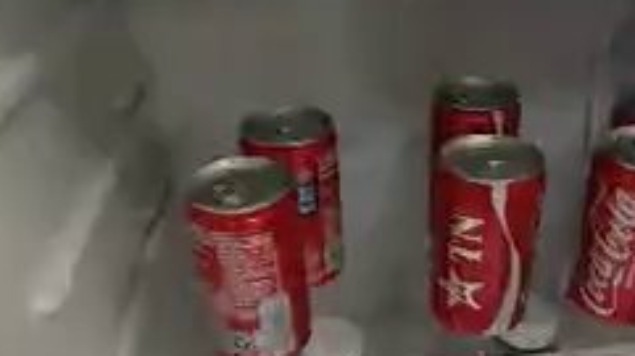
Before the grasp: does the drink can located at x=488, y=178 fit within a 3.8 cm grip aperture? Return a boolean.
False
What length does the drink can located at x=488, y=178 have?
10.8 cm.
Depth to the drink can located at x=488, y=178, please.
31.0 cm.
